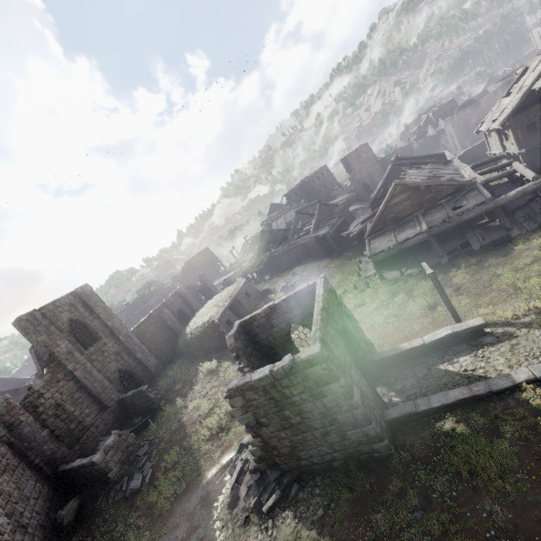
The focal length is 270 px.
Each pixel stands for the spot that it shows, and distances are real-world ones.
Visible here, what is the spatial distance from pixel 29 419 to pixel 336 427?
793 inches

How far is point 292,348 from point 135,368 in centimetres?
1741

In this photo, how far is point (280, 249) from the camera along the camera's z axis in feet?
132

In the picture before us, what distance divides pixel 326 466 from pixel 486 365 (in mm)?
7162

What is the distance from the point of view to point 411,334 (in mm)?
15211

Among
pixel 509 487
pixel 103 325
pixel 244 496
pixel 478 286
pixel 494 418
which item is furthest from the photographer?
pixel 103 325

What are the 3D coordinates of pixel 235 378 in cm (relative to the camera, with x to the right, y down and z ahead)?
(-266, 817, 2052)

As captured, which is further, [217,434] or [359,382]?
[217,434]

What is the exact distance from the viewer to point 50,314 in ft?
71.2

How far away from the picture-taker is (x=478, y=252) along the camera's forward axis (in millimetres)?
19188

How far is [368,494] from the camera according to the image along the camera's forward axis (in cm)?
867

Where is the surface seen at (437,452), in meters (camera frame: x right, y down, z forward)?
(5.25, 5.73, 8.51)

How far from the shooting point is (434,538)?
6641 mm

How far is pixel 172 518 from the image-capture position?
490 inches

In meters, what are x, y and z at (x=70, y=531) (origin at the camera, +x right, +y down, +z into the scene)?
(-10.43, 13.61, 14.12)

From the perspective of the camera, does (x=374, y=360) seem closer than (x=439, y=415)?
No

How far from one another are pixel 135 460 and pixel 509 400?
19.0 meters

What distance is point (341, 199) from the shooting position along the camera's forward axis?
54281 millimetres

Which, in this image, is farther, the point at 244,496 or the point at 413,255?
the point at 413,255

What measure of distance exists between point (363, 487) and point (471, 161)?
140ft

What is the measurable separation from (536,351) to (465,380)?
97.2 inches

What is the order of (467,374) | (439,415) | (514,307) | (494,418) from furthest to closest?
(514,307) > (467,374) > (439,415) > (494,418)

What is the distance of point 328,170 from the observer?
224 feet
